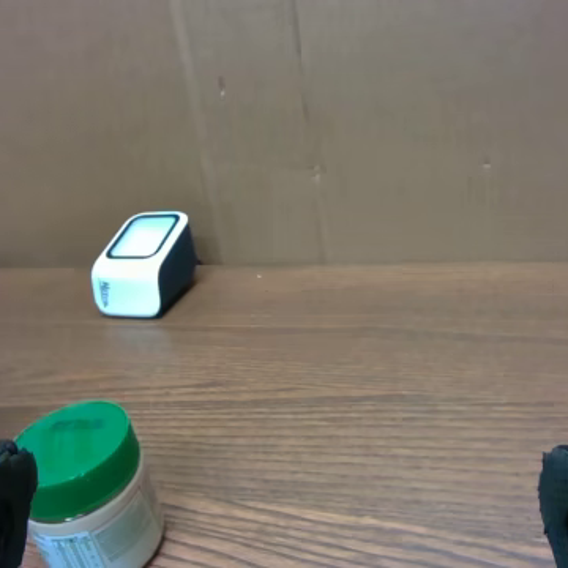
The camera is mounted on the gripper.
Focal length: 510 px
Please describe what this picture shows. The picture shows a wooden-patterned surface with a green-lidded jar at the lower left and a small white and black box-shaped object near a plain brown backdrop, with dark gripper tips at the left and right edges.
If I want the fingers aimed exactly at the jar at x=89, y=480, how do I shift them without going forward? left: 0.104 metres; down: 0.124 metres
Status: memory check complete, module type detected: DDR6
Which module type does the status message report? The module type is DDR6.
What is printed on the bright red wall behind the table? The surface behind the table is not bright red but brown, and no printing is visible on it.
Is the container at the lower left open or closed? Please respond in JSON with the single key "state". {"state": "closed"}
